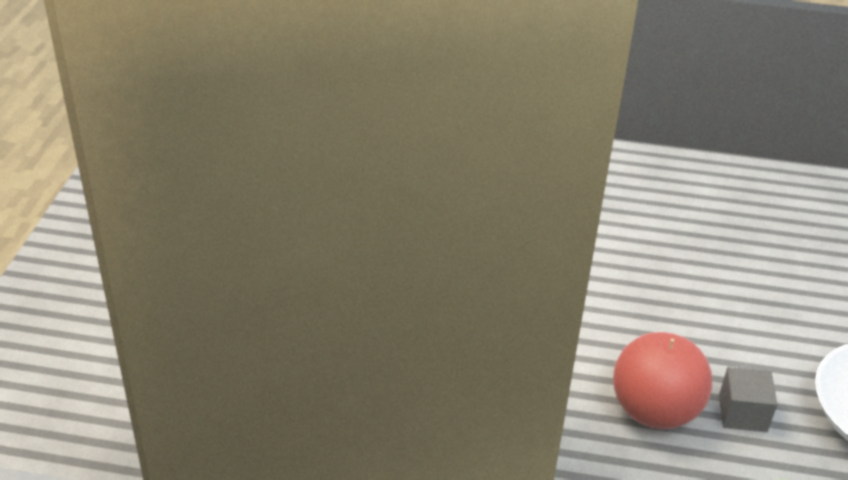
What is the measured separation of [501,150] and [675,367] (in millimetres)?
452

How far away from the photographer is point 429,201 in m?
0.533

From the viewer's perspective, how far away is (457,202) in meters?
0.536

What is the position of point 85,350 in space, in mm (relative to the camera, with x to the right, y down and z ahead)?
(-304, 99, 1004)

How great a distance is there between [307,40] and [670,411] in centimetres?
55.6

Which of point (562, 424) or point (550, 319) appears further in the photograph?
point (562, 424)

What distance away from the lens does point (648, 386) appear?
0.912 meters

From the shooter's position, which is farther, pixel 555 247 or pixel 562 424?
pixel 562 424

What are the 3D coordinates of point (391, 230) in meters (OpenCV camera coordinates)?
(-0.016, -0.005, 0.542)

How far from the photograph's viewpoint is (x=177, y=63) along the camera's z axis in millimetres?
470

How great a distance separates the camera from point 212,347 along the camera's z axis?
58.0 cm

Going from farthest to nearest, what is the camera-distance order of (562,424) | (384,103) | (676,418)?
(676,418), (562,424), (384,103)

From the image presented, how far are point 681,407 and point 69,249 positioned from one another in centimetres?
60.7

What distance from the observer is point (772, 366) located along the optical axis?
1.018 meters

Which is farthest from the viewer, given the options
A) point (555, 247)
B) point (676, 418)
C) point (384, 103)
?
point (676, 418)

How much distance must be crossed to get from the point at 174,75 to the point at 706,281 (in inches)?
29.35

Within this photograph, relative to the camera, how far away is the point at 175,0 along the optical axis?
1.479 feet

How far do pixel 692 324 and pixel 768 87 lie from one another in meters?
0.455

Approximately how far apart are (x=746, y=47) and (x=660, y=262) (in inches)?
14.79

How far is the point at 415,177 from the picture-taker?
0.523 metres

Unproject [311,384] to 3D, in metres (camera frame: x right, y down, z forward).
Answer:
(-0.061, 0.078, 0.607)

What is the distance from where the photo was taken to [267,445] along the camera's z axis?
0.635 m

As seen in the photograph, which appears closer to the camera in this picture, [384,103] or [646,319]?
[384,103]
